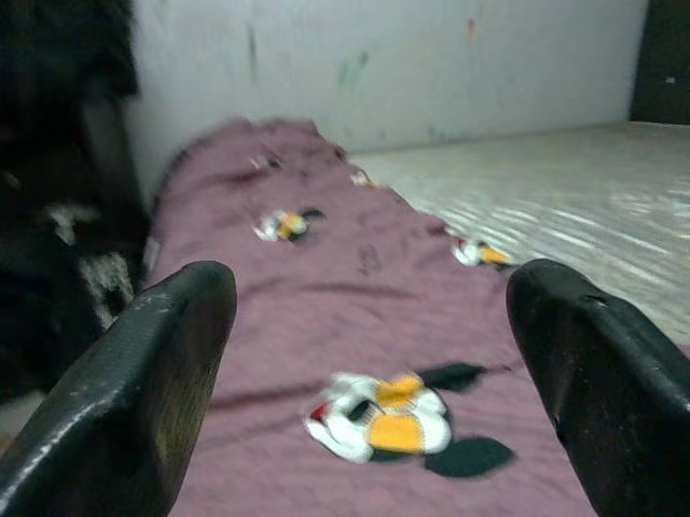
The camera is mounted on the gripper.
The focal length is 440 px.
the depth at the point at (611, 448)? 2.6 in.
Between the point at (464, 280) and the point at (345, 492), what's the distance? 11.6 in.
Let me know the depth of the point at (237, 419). 12.9 in.
